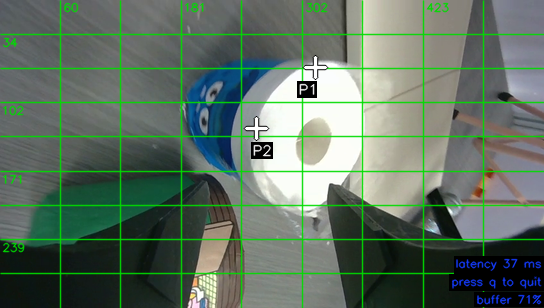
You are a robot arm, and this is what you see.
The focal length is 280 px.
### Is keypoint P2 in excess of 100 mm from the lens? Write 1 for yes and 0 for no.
1

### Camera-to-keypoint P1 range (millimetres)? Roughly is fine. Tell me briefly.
Looking through the camera, keypoint P1 is about 183 mm away.

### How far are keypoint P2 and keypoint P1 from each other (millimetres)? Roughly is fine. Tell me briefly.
Measured in 3D, the distance from keypoint P2 to keypoint P1 is 57 mm.

